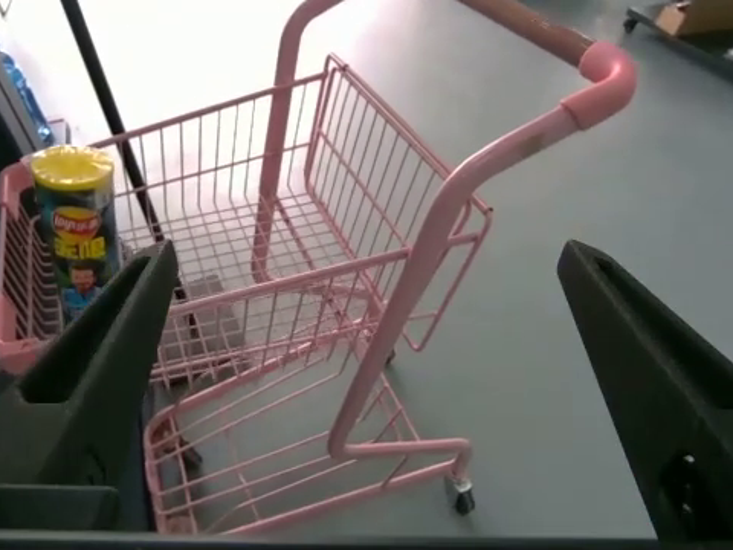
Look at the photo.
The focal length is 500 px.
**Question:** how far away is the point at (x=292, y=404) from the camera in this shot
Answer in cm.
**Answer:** I'd say 117.6 centimeters.

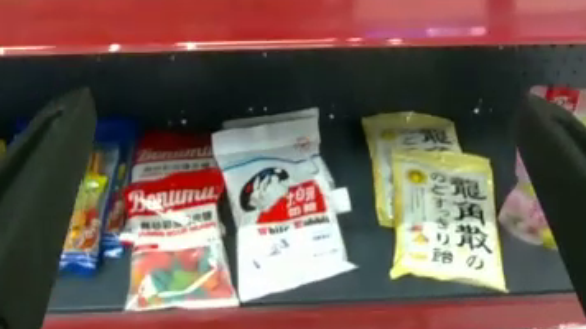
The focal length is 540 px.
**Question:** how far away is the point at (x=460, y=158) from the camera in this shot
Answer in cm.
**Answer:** I'd say 72.5 centimeters.

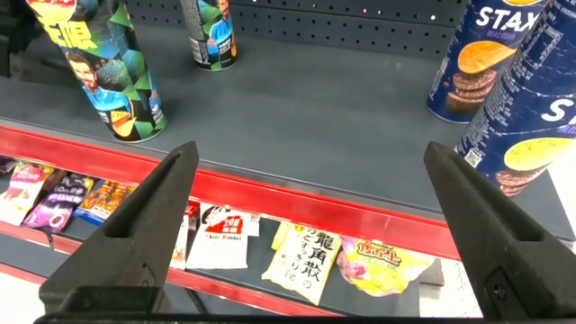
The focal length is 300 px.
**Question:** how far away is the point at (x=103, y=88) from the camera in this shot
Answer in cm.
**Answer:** I'd say 27.8 centimeters.

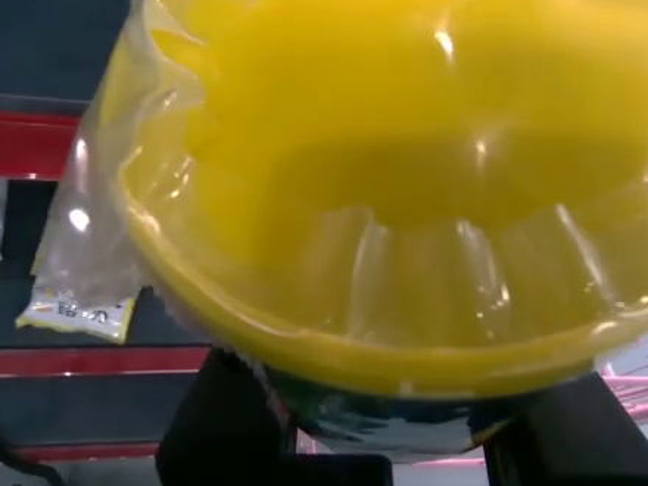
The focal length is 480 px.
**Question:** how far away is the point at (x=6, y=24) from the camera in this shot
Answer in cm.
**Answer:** I'd say 30.9 centimeters.

